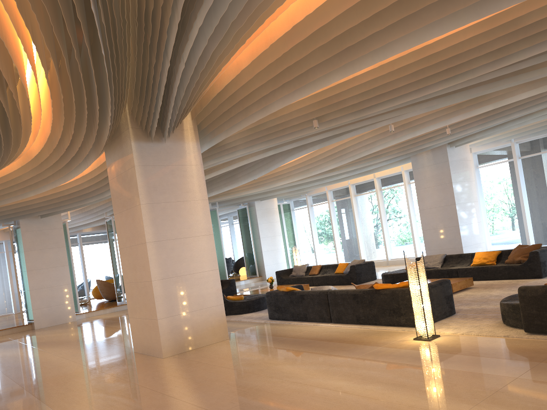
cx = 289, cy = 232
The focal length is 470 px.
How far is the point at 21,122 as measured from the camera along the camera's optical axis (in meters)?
7.18

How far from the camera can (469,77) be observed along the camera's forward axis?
6.95m

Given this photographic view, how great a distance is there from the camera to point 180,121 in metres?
7.75

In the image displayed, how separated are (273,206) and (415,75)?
48.0ft

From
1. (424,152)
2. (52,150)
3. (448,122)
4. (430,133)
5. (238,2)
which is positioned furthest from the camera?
(424,152)

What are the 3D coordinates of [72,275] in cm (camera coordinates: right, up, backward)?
(-747, -149, -1627)

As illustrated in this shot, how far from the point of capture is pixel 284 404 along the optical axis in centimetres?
456

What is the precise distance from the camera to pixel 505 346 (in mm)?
5354

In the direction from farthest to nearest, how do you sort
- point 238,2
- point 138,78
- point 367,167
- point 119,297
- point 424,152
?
point 119,297 → point 367,167 → point 424,152 → point 138,78 → point 238,2

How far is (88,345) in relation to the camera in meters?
10.1

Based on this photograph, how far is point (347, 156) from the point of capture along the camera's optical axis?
13073 millimetres

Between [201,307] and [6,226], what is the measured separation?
34.4ft

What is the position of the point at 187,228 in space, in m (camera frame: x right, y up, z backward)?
(-1.75, 0.07, -8.09)

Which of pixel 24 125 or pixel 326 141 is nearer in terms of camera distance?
pixel 24 125

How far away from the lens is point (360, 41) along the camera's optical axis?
5.58 m

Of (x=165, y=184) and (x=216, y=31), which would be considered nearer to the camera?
(x=216, y=31)

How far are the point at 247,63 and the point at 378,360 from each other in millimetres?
4110

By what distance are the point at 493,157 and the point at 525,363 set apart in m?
11.9

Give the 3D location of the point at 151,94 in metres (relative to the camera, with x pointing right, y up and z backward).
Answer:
(-1.84, 1.85, -6.33)

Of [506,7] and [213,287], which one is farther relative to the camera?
[213,287]

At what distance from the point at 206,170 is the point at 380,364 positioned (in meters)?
8.16

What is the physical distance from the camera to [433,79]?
7.17 m

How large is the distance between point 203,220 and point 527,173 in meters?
10.8
